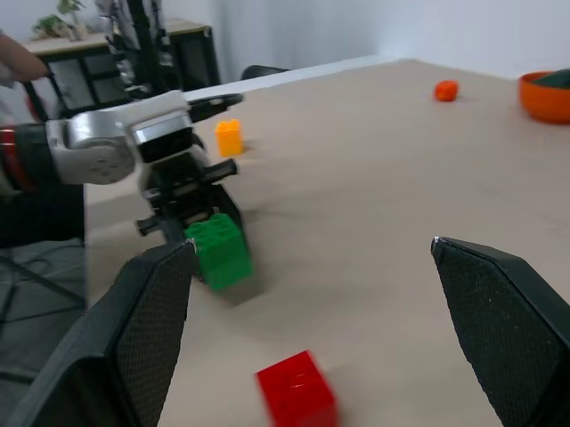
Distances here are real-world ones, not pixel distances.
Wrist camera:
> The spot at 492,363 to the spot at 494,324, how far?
around 9 mm
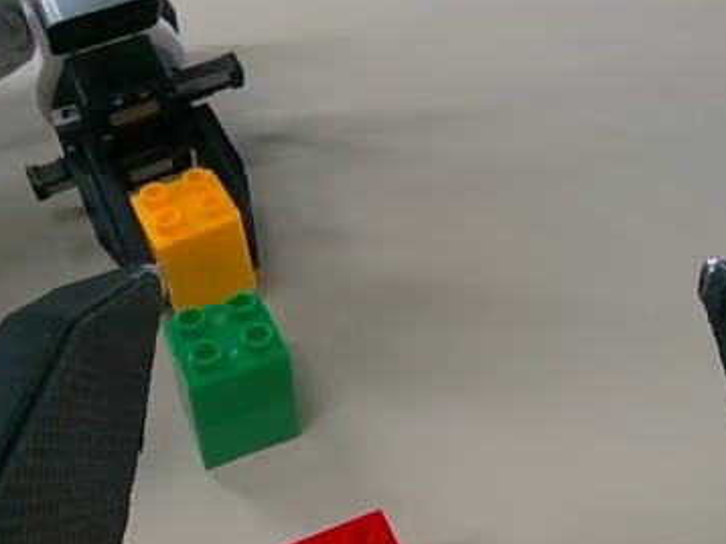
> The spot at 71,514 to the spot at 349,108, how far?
around 348 mm
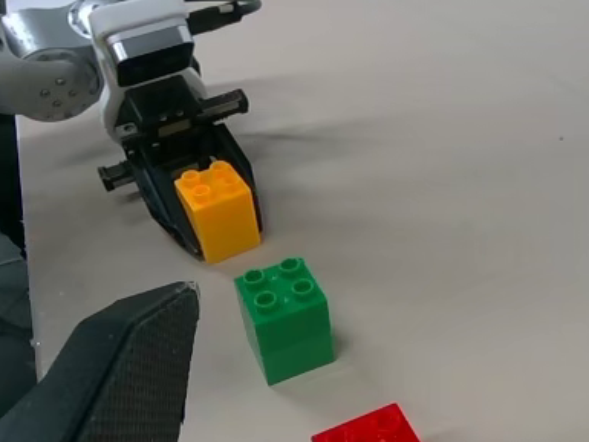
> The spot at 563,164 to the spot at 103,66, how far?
around 268 mm
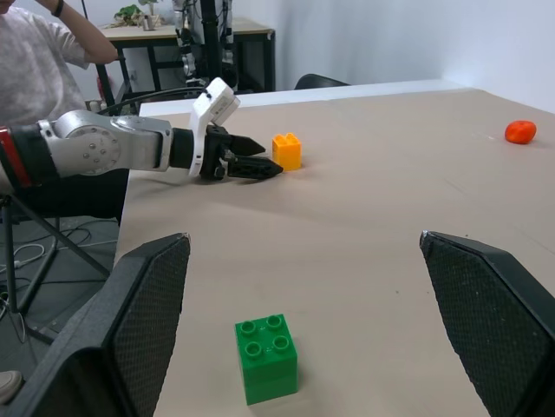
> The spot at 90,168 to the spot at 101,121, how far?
around 51 mm
